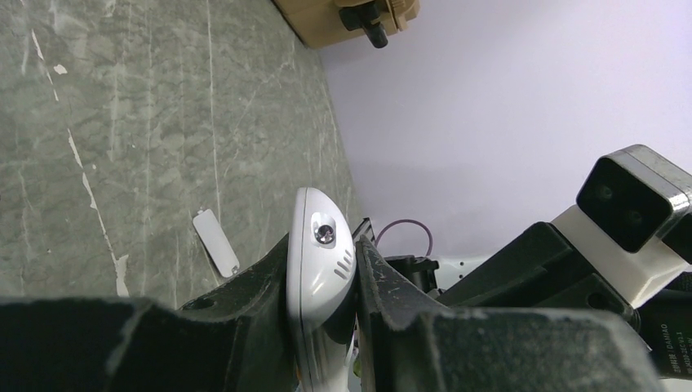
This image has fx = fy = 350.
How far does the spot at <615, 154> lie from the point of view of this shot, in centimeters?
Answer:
17.7 centimeters
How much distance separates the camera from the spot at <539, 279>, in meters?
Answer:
0.185 meters
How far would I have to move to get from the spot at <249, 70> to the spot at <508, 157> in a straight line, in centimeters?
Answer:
54.7 centimeters
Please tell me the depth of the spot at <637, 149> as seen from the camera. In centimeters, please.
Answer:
17.8 centimeters
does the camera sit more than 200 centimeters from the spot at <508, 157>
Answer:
no
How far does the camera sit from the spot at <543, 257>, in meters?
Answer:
0.185 meters
